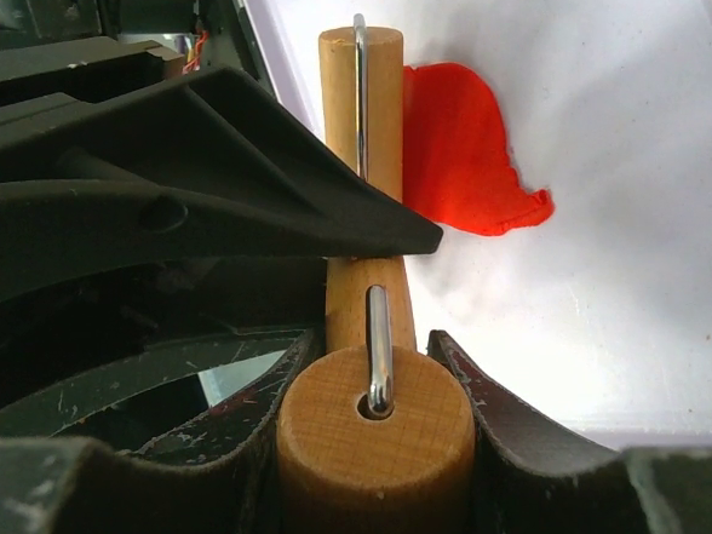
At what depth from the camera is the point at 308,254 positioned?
133mm

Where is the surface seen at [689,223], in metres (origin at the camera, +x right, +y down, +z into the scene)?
(0.091, -0.012, 0.135)

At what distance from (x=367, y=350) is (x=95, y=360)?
0.234 ft

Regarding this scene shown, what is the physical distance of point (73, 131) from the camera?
10.5cm

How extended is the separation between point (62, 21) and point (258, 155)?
27.4cm

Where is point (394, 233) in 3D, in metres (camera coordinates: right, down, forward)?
(0.011, -0.010, 0.147)

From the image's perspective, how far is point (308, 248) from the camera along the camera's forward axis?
0.434ft

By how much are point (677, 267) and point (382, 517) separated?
0.383 feet

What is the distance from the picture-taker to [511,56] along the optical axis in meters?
0.173

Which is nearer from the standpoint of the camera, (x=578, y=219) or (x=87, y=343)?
(x=87, y=343)

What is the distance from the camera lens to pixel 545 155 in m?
0.171

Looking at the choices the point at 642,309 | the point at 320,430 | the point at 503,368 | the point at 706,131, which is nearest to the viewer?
the point at 320,430

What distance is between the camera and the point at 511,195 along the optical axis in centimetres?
18.6

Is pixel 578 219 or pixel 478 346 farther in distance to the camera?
pixel 478 346

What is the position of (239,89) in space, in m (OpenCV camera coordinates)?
(-0.032, -0.050, 0.149)

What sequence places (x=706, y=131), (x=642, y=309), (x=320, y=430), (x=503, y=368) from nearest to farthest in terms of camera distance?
(x=320, y=430) < (x=706, y=131) < (x=642, y=309) < (x=503, y=368)

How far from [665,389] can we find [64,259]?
16.2 cm

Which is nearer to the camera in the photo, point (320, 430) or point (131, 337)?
point (320, 430)

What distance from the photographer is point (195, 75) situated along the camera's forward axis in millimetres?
139

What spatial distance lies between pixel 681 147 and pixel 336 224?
94 millimetres

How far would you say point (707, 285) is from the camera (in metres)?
0.135

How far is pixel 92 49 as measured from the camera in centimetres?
13.3

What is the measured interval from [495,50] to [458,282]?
0.317 feet
